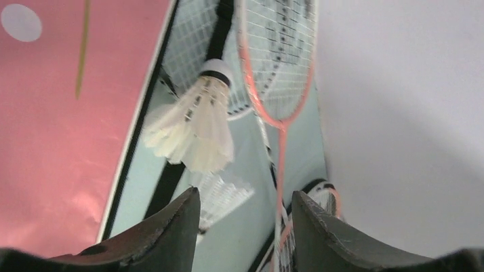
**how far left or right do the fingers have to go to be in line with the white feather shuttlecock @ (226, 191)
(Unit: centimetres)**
Something like 1.7 cm to the left.

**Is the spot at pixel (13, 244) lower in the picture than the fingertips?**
Yes.

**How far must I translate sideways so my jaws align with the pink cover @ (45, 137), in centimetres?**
10.4 cm to the left, roughly.

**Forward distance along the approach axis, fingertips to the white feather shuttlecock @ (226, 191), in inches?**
2.3 in ahead.

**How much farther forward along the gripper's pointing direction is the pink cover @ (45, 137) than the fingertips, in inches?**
About 1.0 in.

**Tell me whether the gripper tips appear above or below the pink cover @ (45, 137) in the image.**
In the image, the gripper tips are below the pink cover @ (45, 137).

